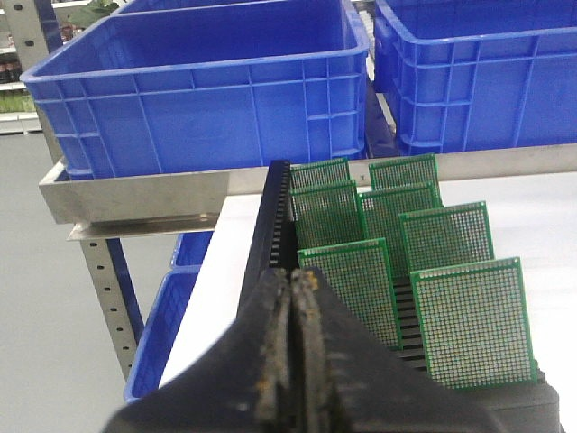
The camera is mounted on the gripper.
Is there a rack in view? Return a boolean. true
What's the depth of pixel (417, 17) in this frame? around 78.0 cm
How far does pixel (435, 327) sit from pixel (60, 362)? around 152.2 cm
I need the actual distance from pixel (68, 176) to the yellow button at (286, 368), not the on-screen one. I'd need a view that shows the yellow button, and this one doesn't.
